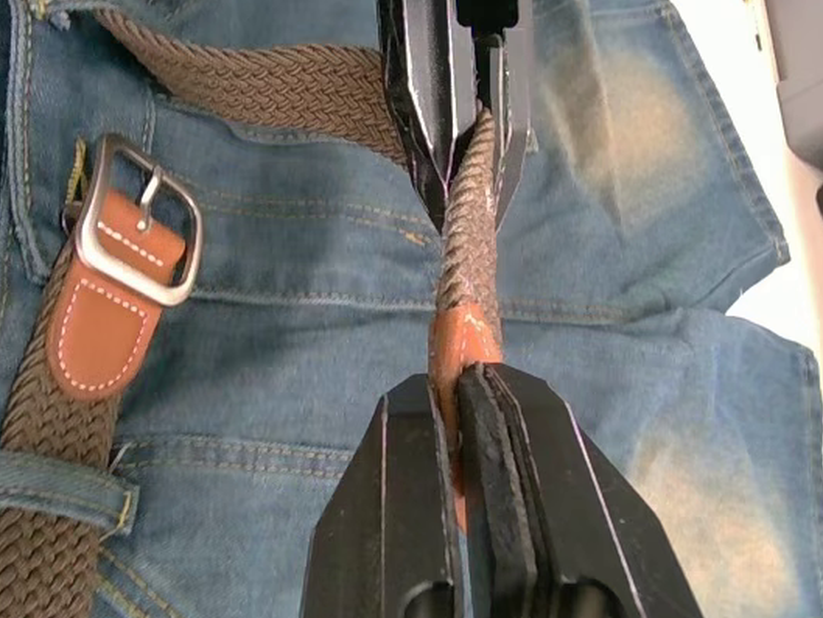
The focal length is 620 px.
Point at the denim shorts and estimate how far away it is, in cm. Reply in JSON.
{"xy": [641, 226], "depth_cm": 36.0}
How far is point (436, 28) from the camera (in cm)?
12.8
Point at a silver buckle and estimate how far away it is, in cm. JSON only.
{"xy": [91, 249], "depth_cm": 17.2}
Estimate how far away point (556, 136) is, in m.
0.339
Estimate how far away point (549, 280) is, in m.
0.304
